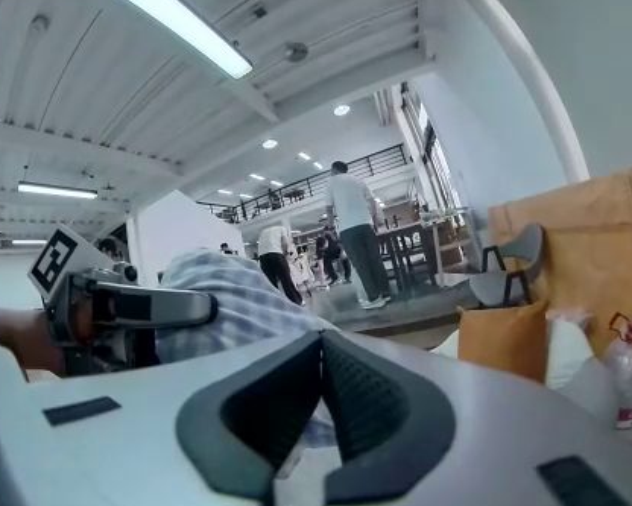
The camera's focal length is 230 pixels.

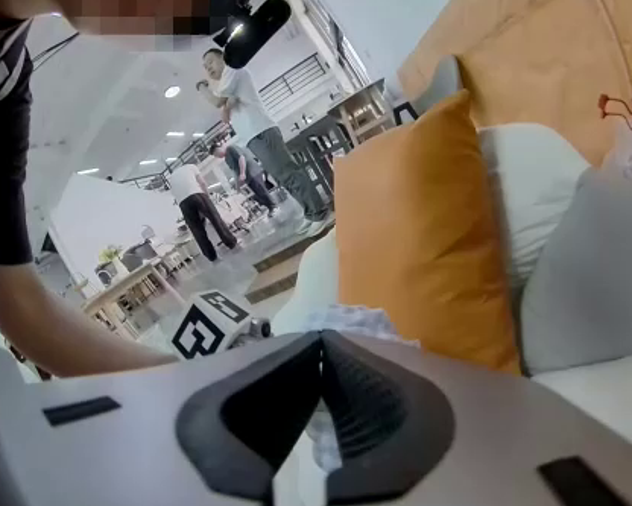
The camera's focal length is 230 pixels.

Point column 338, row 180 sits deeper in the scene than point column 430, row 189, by 21 centimetres.
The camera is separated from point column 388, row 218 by 39 centimetres.
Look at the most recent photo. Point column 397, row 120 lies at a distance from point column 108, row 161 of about 702 centimetres.
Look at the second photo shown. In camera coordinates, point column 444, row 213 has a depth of 33 centimetres.
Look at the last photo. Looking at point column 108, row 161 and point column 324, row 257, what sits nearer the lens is point column 324, row 257.
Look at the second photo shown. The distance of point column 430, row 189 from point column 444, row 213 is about 5 centimetres.
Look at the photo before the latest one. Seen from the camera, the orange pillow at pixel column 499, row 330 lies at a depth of 71 centimetres.
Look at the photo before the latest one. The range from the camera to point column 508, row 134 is 120 centimetres.
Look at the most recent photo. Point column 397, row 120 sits 121 centimetres from the camera.
